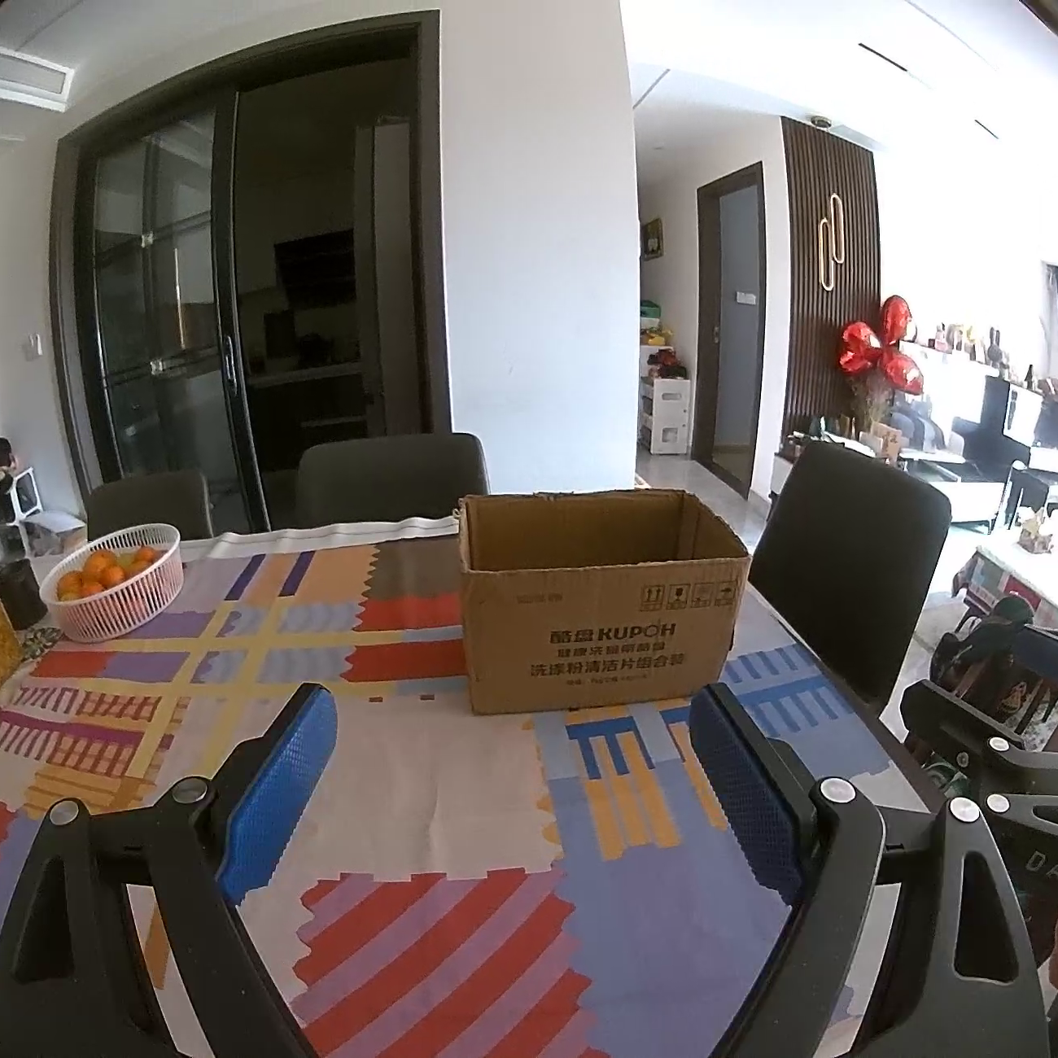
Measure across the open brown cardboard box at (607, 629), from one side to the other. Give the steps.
Actual size ≈ 20.4 cm
Opposite edges: (601, 492), (611, 705)
Apparent size = √((611 − 601)² + (705 − 492)²) = 213 px
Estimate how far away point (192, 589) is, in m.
0.633
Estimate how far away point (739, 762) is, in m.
0.087
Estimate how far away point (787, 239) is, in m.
1.914
